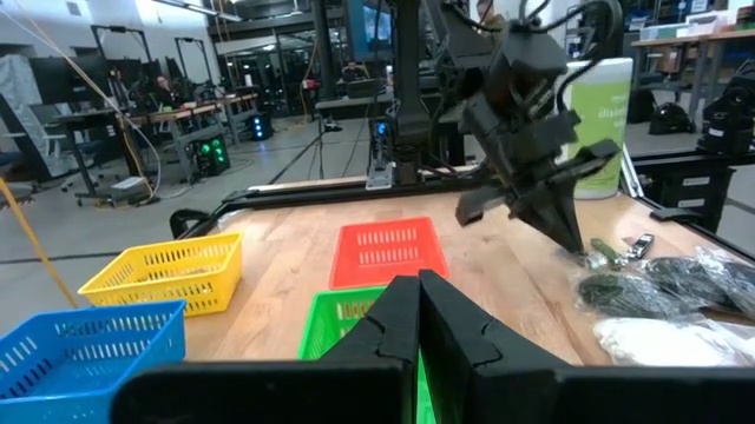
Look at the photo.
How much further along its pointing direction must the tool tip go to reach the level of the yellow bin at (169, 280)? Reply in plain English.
25.3 cm ahead.
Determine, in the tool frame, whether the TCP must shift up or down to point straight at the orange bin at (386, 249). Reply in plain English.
Shift down.
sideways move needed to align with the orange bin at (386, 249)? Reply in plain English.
It's 0.4 cm left.
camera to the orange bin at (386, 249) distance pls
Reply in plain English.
Estimated at 48.9 cm.
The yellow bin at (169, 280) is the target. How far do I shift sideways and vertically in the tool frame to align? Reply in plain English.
Shift 23.3 cm left and 14.4 cm down.
